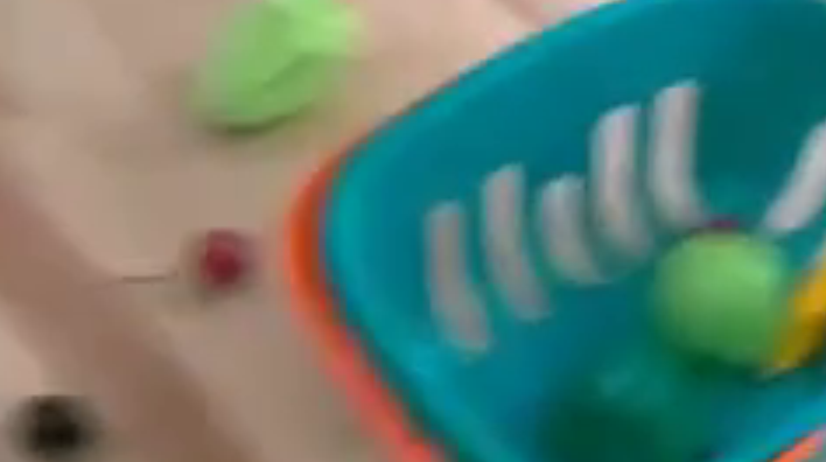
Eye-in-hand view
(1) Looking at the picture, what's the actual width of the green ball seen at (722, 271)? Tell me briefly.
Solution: Just about 4.6 cm.
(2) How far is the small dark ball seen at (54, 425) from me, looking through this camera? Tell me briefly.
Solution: 38.5 cm or so.
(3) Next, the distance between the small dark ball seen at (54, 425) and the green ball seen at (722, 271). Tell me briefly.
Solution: About 23.4 cm.
